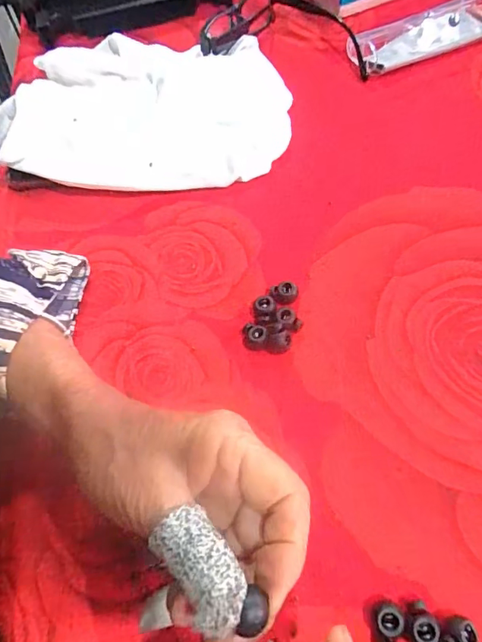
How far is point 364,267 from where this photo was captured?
304 mm

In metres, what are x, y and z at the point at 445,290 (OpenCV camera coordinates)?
(0.139, -0.021, 0.288)

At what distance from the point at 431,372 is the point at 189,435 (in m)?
0.16

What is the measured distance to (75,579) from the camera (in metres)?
0.24

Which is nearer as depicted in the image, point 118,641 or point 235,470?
point 235,470

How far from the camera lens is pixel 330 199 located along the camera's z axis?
13.19 inches

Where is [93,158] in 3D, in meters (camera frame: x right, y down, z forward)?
(-0.113, -0.126, 0.350)

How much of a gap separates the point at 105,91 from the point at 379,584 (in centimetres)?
40.8

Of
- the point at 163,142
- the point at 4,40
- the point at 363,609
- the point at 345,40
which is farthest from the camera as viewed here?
the point at 4,40

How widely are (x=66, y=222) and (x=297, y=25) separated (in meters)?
0.30

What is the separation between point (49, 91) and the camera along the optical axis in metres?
0.38

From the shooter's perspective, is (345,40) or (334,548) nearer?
(334,548)

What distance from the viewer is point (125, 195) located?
0.36m

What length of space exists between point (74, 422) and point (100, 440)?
0.073ft

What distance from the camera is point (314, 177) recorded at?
13.69 inches

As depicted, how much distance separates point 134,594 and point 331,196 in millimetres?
283

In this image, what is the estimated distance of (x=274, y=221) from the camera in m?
0.33

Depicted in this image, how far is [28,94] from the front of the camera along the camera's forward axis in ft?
1.24

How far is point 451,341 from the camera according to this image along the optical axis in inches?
10.74

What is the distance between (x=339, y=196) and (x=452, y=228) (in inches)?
3.45

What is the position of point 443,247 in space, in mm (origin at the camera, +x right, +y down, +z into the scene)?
(144, -52, 301)

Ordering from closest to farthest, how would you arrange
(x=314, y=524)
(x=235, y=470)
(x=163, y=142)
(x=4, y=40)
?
1. (x=235, y=470)
2. (x=314, y=524)
3. (x=163, y=142)
4. (x=4, y=40)
